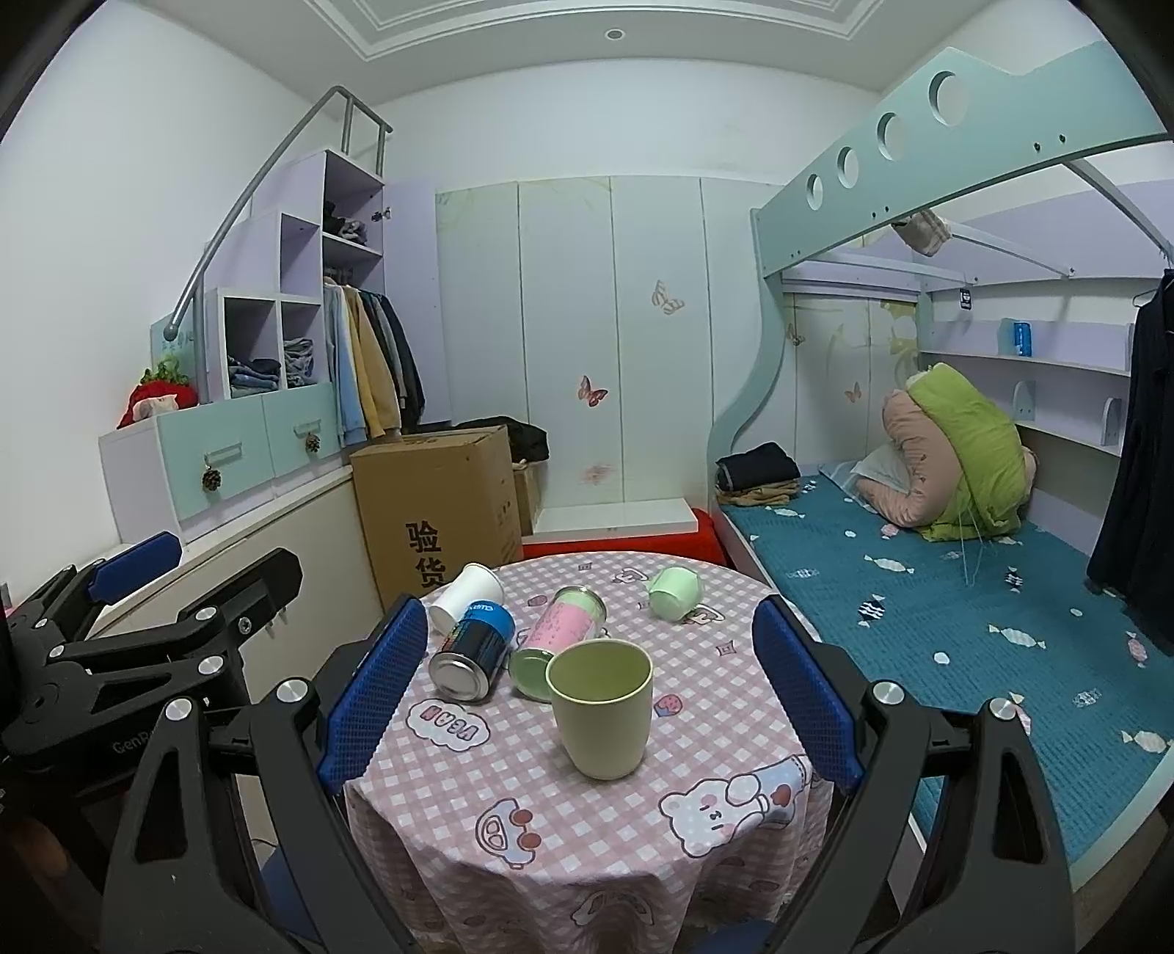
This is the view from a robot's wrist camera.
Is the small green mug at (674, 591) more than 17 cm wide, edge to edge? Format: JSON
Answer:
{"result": false}
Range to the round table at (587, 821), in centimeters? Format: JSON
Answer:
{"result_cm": 27.0}
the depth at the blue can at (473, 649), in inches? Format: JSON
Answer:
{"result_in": 16.5}
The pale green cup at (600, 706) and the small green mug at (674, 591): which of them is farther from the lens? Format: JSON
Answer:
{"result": "small green mug"}
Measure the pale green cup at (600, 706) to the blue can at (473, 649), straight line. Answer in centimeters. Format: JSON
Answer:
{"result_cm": 18.8}
